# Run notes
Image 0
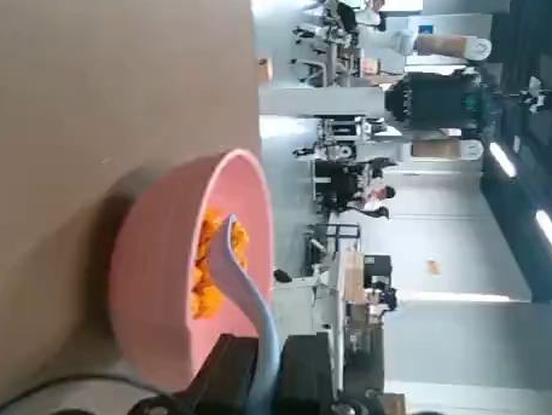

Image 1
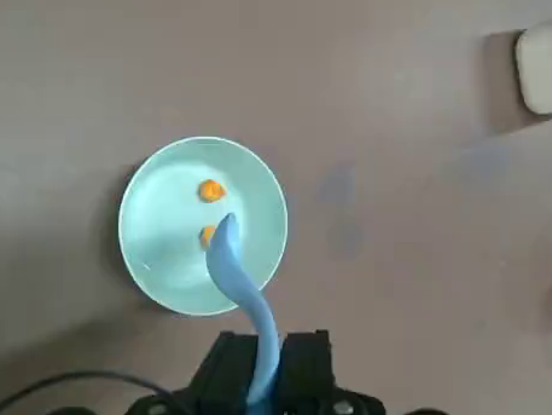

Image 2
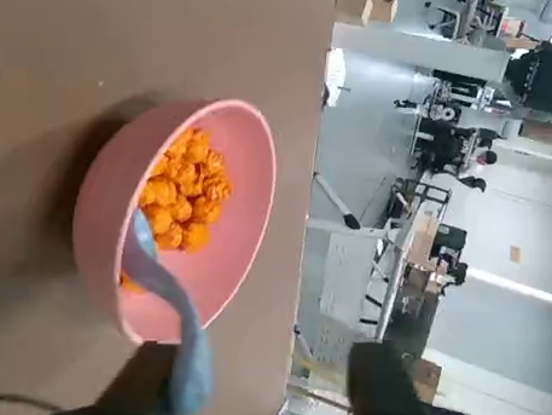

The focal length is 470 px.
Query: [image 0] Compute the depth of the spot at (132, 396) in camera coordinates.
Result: roughly 25.4 cm
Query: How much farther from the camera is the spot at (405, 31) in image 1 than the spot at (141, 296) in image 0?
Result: 28.3 cm
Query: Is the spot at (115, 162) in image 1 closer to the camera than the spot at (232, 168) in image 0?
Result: nope
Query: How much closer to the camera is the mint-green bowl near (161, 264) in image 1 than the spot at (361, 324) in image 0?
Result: 217.1 cm
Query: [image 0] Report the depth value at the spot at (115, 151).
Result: roughly 23.2 cm
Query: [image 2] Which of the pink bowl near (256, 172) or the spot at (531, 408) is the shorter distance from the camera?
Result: the pink bowl near (256, 172)
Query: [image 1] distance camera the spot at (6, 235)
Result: roughly 29.6 cm
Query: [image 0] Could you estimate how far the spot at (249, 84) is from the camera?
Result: roughly 47.4 cm
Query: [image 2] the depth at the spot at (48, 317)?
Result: roughly 24.4 cm
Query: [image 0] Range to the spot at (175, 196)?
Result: roughly 20.3 cm
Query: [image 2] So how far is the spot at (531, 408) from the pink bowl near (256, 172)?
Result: roughly 570.4 cm
